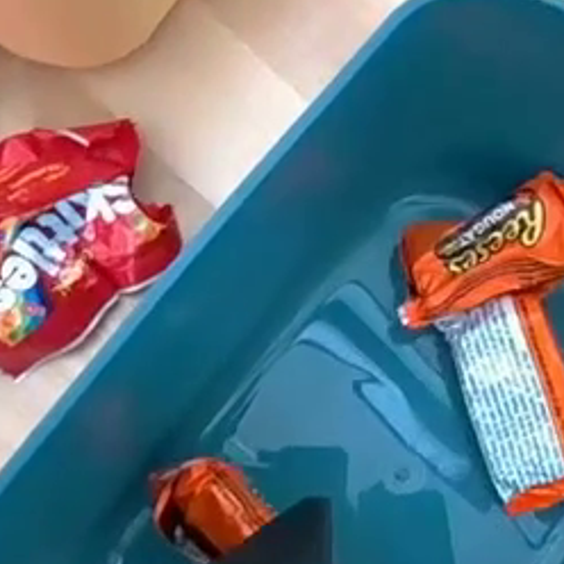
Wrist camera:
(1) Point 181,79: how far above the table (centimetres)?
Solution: 0.0
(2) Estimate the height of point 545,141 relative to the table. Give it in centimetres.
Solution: 4.3
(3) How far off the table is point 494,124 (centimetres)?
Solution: 4.1
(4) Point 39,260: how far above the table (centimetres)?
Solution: 1.6
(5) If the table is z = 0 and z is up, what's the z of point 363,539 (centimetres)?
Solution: 0.0
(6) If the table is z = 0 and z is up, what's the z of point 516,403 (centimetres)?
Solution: 2.1
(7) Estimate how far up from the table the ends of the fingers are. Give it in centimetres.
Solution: 12.3
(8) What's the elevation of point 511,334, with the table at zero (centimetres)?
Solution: 2.4
